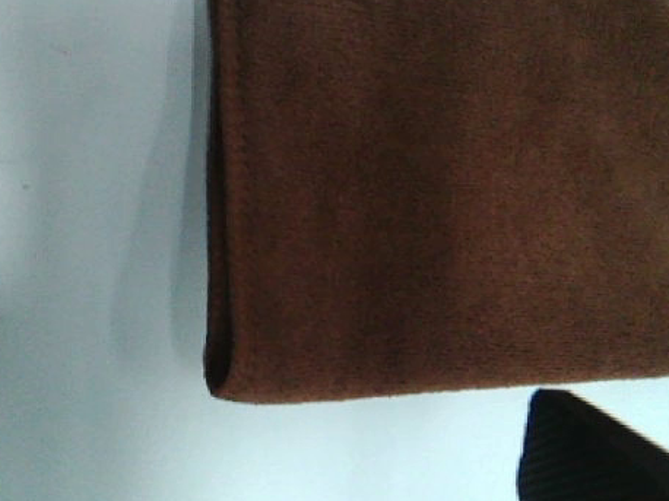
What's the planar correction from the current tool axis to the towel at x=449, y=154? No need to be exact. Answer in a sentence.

Getting the TCP in line with the towel at x=449, y=154 takes 5 centimetres to the right and 3 centimetres up.

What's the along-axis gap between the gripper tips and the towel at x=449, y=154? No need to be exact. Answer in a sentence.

Depth-wise, along the approach, the towel at x=449, y=154 lies in front of the fingers by 8 centimetres.

